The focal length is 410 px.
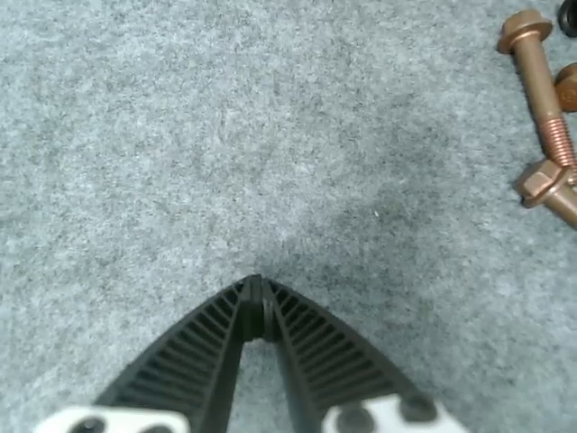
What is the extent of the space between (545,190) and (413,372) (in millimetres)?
82

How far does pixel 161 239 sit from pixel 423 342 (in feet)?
0.34

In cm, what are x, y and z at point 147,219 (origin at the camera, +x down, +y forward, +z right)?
(0.1, 16.2, -5.6)

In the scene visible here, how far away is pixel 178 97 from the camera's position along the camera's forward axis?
0.18 meters

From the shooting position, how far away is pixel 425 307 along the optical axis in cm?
15.0

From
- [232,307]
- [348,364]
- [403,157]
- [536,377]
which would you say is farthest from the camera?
[403,157]

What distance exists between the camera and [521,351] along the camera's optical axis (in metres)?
0.14

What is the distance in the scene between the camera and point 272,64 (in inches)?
7.22

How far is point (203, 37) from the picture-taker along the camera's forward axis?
18.9cm

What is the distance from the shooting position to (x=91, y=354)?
0.15 metres

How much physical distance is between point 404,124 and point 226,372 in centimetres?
12.6

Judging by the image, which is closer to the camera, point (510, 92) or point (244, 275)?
point (244, 275)

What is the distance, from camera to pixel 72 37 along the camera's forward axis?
0.623ft

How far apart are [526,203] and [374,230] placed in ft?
0.19

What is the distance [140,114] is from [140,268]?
0.222 feet

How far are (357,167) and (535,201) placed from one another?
6.7 cm

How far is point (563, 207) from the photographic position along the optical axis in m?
0.15

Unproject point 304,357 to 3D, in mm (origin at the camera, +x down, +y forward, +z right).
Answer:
(32, 92, 4)

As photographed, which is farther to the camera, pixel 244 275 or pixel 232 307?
pixel 244 275

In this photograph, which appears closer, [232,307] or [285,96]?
[232,307]

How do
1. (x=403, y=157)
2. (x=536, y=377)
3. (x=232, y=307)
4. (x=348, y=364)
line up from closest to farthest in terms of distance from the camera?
(x=348, y=364)
(x=232, y=307)
(x=536, y=377)
(x=403, y=157)

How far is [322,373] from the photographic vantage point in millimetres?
87

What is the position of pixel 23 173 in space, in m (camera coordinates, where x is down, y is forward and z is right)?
(-0.018, 0.169, -0.109)
